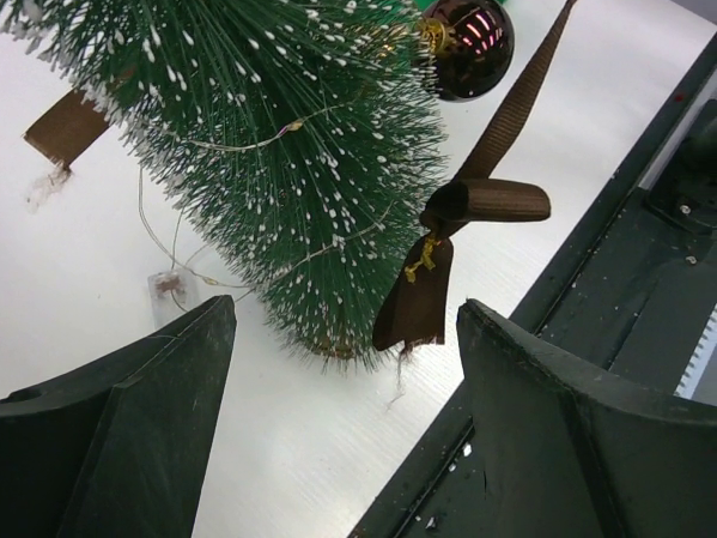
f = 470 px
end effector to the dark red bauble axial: 7.2 centimeters.
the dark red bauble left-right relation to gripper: Right.
